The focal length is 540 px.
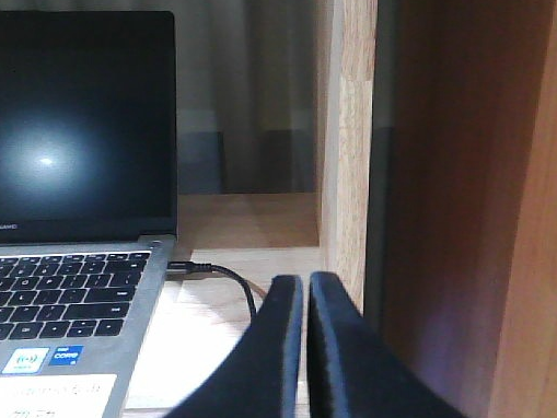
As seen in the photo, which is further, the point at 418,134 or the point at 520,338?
the point at 418,134

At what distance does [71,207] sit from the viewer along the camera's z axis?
52.4cm

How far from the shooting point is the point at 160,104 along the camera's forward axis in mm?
521

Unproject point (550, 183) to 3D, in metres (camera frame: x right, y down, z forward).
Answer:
(0.194, -0.018, 0.379)

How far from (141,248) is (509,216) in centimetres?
31.8

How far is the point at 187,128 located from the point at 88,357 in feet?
1.147

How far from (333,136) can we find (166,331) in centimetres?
20.0

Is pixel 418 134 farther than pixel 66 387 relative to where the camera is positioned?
Yes

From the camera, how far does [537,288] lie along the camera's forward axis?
0.354 m

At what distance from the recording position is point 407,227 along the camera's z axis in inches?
29.22

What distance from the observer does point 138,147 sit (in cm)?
52.0

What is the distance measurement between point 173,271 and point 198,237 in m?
0.078

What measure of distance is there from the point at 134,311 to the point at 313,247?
17.5 centimetres

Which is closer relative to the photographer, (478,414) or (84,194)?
(478,414)

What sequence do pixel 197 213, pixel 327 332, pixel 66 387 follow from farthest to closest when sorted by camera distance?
pixel 197 213 > pixel 66 387 > pixel 327 332

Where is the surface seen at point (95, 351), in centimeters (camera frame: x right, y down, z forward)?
(-12.3, 9.6, 38.1)

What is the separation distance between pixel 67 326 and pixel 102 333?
2.9cm

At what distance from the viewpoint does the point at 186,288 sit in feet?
1.532

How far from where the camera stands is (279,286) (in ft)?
0.351

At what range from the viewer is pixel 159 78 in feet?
1.711

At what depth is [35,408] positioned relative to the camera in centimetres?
34.2

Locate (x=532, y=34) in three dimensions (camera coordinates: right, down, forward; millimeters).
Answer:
(183, -126, 381)

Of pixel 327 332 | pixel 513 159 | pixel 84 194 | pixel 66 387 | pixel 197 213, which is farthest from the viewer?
pixel 197 213
